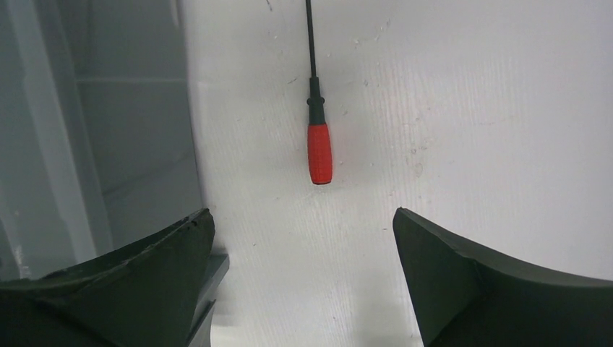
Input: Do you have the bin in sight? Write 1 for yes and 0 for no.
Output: 1
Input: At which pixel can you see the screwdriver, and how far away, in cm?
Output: column 319, row 148, 29.0 cm
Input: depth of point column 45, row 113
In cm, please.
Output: 14.5 cm
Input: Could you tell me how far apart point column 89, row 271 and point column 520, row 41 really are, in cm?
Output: 33.8 cm
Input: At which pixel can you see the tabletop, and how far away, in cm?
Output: column 470, row 108, 28.4 cm
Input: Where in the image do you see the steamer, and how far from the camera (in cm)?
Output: Not in view
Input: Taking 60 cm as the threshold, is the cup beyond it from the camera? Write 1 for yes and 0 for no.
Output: No cup in view
